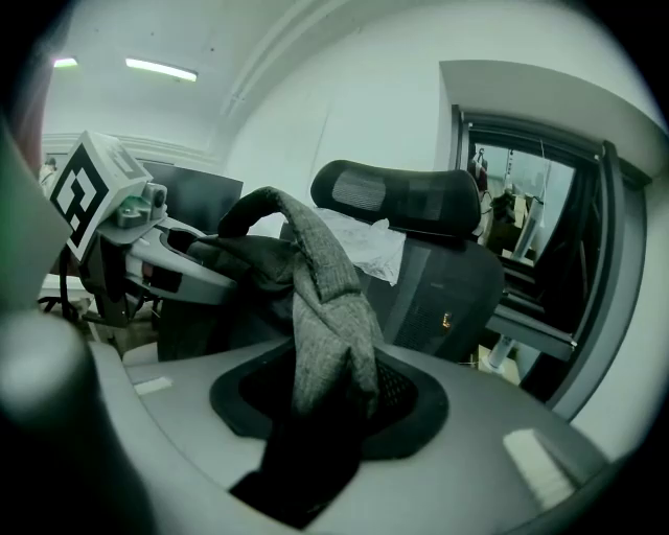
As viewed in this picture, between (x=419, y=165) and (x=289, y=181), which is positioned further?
(x=289, y=181)

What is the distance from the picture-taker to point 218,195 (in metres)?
0.885

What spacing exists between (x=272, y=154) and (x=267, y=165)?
0.112 meters

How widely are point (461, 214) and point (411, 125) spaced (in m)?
0.424

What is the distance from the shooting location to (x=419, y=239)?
0.310 metres

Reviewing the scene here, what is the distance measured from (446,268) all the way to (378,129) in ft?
1.913

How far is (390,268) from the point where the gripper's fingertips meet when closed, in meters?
0.249

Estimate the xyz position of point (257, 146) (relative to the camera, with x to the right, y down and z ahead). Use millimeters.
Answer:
(-849, -1321, 1457)

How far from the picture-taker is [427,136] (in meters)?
0.376

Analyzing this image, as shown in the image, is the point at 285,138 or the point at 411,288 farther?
the point at 285,138

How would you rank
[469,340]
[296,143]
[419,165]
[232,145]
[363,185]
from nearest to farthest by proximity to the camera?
1. [469,340]
2. [363,185]
3. [419,165]
4. [296,143]
5. [232,145]

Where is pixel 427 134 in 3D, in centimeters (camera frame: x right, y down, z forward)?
(30.0, -41.1, 37.6)

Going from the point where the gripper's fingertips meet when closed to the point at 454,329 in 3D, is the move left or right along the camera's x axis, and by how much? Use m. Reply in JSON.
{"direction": "right", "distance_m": 0.232}

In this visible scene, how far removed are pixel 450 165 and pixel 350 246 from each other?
1.916 ft

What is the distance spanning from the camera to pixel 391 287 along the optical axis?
1.047ft

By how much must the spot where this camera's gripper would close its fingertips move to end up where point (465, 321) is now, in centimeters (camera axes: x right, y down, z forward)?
(25.0, 5.3, 12.4)

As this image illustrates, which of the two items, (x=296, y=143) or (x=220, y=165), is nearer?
(x=296, y=143)

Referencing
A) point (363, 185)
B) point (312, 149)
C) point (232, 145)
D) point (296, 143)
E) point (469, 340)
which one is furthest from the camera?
point (232, 145)

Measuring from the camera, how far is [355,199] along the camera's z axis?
1.151 ft

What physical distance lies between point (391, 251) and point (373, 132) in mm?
534

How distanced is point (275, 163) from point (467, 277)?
54.50 inches

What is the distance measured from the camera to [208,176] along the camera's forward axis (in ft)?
2.594

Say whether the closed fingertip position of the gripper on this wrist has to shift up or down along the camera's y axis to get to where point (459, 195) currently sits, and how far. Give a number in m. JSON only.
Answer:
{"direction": "up", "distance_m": 0.178}

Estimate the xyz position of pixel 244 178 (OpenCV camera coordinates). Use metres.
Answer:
(-1.090, -1.050, 1.666)

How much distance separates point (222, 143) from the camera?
8.662 ft

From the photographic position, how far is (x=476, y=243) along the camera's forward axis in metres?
0.249

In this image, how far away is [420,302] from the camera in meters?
0.291
